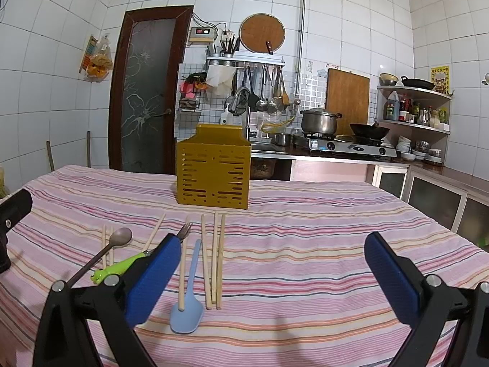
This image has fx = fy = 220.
Operator: If this photo were rotated a quarter turn clockwise, would the light blue spoon at (190,296) end up above or below the brown spoon at (105,251)?
[A] above
[B] below
Robot: [B]
Operator: Reading across the image the way English is read, which one comes earlier, the brown spoon at (105,251) or the light blue spoon at (190,296)?
[A] the light blue spoon
[B] the brown spoon
Robot: [B]
